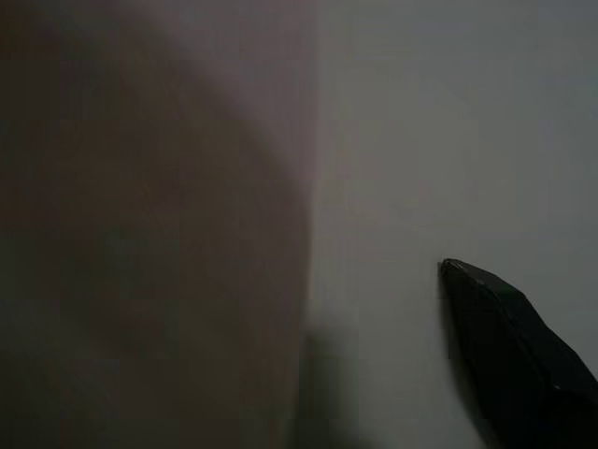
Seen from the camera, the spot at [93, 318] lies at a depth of 7.5 cm.
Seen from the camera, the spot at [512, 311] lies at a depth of 7.5 cm.
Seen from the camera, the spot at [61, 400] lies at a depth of 6.6 cm.
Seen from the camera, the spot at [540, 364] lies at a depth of 6.7 cm.
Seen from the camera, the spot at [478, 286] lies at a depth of 8.3 cm.
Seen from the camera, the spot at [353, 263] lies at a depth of 10.9 cm.
